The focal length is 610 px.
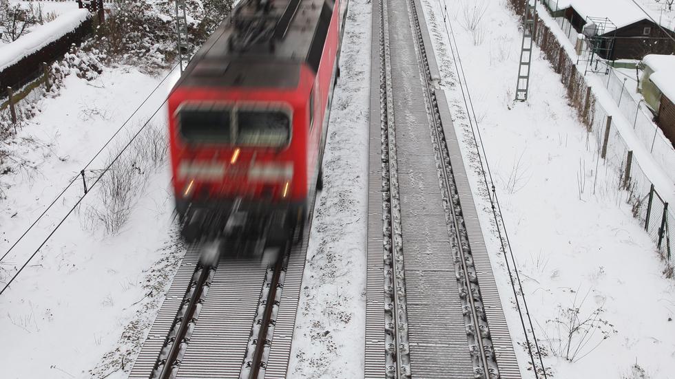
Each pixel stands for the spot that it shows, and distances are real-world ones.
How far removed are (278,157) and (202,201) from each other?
4.97 feet

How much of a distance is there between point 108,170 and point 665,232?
11577 millimetres

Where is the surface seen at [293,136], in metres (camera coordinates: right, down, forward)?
(-0.69, -0.84, 9.73)

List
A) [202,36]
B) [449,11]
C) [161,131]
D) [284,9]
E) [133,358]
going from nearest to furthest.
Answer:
[133,358] → [284,9] → [161,131] → [202,36] → [449,11]

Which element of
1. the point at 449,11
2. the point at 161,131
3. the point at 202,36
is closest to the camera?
the point at 161,131

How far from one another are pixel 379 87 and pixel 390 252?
8.77 metres

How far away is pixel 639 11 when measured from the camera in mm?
26562

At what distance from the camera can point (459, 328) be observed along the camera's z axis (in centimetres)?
950

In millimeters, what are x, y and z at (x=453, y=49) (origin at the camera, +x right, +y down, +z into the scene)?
(4371, -5265, 23078)

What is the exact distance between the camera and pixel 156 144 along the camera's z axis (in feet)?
48.9

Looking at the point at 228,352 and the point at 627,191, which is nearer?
the point at 228,352

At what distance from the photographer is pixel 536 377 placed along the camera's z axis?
861cm

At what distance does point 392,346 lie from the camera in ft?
29.8

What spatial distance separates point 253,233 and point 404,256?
280 centimetres

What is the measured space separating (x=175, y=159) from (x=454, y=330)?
5222 mm

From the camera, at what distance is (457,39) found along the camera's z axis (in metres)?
24.3

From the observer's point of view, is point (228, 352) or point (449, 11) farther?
point (449, 11)

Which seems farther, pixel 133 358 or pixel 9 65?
pixel 9 65

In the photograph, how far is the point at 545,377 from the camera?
8.61m

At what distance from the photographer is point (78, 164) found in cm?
1450

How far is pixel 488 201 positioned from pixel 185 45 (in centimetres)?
1017

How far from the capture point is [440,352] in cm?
904

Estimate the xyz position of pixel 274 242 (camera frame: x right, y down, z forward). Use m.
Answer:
(-1.08, 0.91, 10.52)
